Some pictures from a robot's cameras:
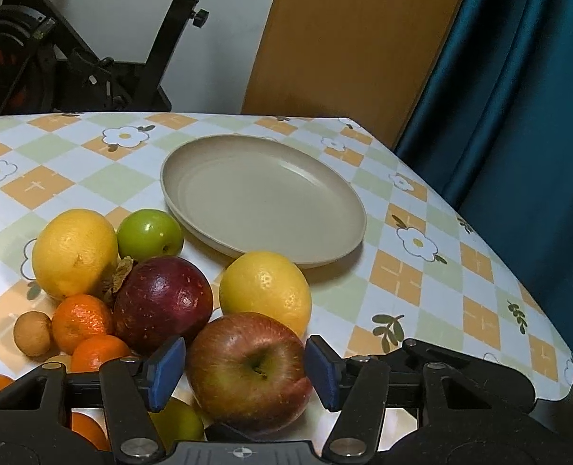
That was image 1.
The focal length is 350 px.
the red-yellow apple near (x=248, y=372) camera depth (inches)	5.6
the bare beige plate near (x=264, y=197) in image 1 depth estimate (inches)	13.5
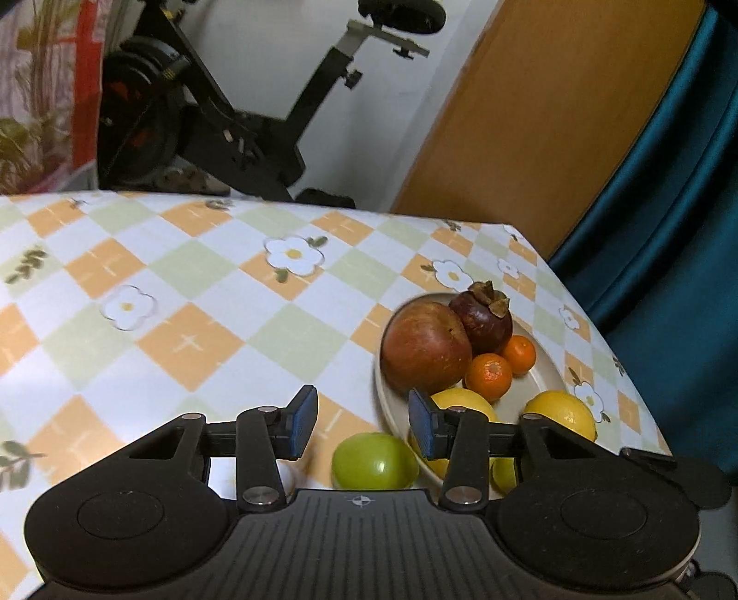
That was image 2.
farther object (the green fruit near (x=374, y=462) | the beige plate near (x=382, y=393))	beige plate
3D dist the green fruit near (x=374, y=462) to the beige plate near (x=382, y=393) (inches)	2.1
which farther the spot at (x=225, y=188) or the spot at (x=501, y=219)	spot at (x=225, y=188)
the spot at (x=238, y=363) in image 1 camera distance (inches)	5.6
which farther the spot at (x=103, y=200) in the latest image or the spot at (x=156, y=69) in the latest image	spot at (x=156, y=69) in the latest image
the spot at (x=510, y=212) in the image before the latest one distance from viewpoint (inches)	18.5
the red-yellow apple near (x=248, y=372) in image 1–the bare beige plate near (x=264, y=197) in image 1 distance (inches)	8.8
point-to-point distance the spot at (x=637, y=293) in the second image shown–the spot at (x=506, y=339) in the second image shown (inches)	16.2
